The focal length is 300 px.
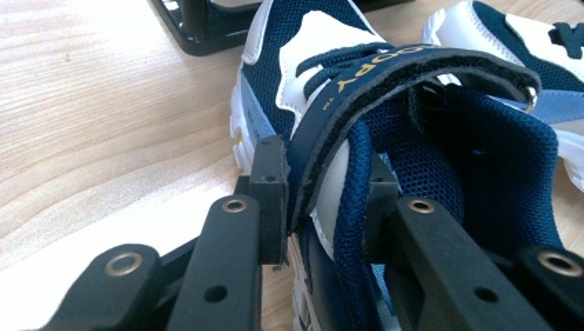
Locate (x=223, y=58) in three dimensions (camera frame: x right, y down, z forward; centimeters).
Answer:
(-5.1, -8.0, 22.4)

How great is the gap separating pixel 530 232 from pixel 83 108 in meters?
0.227

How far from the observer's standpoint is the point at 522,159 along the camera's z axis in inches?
3.62

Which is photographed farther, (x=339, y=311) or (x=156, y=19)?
(x=156, y=19)

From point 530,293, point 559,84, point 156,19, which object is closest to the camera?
point 530,293

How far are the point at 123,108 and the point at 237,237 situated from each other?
0.534 ft

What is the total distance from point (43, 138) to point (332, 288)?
0.590 feet

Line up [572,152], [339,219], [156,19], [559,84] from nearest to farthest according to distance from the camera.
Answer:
[339,219] → [559,84] → [572,152] → [156,19]

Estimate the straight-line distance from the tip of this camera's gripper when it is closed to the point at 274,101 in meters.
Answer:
0.035

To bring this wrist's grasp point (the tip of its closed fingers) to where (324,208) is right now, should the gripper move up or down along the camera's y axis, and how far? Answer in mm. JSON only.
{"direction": "down", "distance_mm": 17}

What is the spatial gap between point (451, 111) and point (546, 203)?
43 millimetres

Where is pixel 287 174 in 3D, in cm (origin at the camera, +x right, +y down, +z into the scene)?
(-0.1, 0.3, 9.3)

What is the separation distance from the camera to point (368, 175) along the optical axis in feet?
0.275

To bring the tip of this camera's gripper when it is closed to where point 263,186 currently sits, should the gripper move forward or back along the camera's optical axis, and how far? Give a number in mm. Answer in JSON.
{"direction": "back", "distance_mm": 25}

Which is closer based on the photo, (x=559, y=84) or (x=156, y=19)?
(x=559, y=84)

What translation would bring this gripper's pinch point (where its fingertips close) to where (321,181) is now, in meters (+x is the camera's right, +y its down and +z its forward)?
(0.004, 0.009, -0.017)

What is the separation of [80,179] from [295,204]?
13.7 centimetres

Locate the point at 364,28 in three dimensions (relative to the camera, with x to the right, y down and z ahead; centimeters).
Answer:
(4.0, -7.5, 16.3)

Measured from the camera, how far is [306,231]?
0.308ft

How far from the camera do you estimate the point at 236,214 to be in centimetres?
7.3

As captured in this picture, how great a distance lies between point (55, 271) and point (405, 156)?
170mm

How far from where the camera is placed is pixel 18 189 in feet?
0.501

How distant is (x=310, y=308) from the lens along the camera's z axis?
9.4 centimetres

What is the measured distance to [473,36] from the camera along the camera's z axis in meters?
0.178

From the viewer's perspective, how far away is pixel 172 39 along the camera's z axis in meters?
0.221

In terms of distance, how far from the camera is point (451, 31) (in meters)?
0.184

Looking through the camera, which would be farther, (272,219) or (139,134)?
(139,134)
